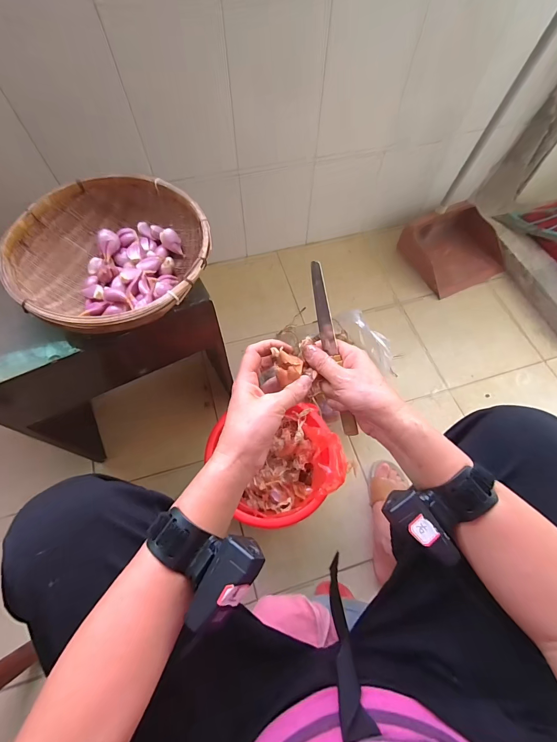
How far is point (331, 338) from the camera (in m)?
0.351
